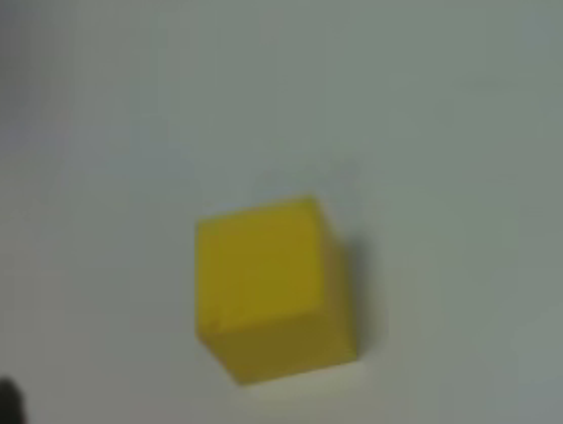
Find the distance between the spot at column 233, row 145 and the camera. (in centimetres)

around 47.4 centimetres

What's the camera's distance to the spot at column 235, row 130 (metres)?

around 0.477 metres

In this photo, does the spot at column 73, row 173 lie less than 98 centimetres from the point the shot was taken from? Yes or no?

yes

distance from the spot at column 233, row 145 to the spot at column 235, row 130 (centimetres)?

around 0.7 centimetres

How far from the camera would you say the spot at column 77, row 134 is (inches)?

around 19.5 inches

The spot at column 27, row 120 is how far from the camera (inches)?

around 19.9 inches

